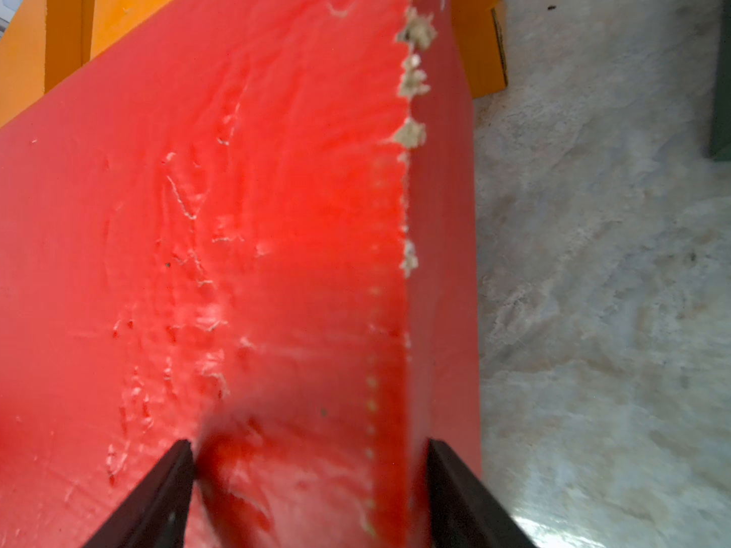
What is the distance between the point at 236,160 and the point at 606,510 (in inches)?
9.68

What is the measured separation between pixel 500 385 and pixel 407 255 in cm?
18.8

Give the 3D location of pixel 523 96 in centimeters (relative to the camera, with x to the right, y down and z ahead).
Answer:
(9.9, -10.6, 23.2)

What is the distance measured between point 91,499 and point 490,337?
0.712 feet

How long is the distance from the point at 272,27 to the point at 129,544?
111 millimetres

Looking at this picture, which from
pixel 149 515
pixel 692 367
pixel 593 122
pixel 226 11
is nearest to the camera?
pixel 149 515

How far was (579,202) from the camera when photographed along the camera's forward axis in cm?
21.6

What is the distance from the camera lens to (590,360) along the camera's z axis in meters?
0.21

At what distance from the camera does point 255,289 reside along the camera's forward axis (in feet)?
0.27

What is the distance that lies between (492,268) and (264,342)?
18.6 centimetres

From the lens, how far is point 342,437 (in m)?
0.07

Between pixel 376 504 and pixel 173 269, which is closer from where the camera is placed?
pixel 376 504

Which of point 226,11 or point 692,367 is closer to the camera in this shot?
point 226,11

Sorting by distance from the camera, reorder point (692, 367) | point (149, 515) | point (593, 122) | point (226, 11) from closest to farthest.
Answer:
point (149, 515)
point (226, 11)
point (692, 367)
point (593, 122)

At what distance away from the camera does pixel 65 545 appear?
0.12 metres

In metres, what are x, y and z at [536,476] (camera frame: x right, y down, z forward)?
(0.097, 0.110, 0.217)

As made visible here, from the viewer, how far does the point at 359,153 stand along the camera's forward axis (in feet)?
0.24

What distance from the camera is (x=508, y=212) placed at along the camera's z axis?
0.23 meters

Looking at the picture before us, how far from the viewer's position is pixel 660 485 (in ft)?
0.64

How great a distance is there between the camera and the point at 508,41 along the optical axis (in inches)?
9.34

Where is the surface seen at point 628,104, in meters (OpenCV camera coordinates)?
(0.143, -0.088, 0.210)

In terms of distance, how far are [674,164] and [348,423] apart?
0.22 metres

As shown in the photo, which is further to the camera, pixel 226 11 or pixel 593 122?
pixel 593 122
